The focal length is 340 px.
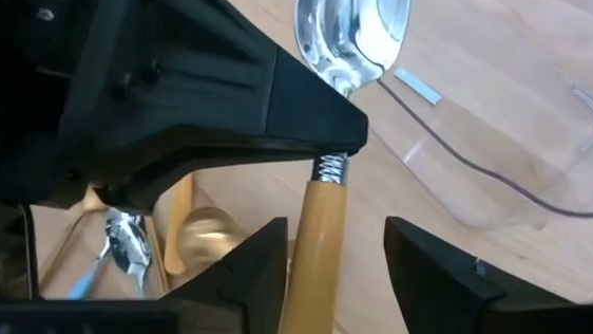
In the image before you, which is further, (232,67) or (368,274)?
(368,274)

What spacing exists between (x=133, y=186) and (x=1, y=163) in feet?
0.107

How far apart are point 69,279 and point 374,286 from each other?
0.234 m

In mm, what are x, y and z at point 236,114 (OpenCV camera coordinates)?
(-16, -14, 91)

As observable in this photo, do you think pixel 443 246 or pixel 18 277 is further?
pixel 18 277

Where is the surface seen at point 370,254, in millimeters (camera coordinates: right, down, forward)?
(54, 63, 244)

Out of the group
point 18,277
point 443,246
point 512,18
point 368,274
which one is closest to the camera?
point 443,246

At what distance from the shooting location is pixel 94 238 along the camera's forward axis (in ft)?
0.899

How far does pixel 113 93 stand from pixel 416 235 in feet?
0.259

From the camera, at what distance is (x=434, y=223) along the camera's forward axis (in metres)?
0.245

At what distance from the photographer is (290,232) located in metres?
0.256

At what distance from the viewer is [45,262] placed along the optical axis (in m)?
0.273

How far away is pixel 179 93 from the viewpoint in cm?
8.5

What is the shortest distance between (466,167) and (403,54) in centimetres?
11.0

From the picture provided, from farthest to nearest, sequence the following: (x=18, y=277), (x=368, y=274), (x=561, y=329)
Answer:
(x=368, y=274) → (x=18, y=277) → (x=561, y=329)

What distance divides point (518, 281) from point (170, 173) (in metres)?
0.098

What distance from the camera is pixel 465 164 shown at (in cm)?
25.6

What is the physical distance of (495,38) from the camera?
0.939 feet

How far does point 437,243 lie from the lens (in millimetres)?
83

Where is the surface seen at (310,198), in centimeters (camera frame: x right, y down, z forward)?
(0.4, 0.9, 10.3)

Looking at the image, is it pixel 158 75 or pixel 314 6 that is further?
pixel 314 6

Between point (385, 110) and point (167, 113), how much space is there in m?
0.225

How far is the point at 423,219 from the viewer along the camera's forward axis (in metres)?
0.247
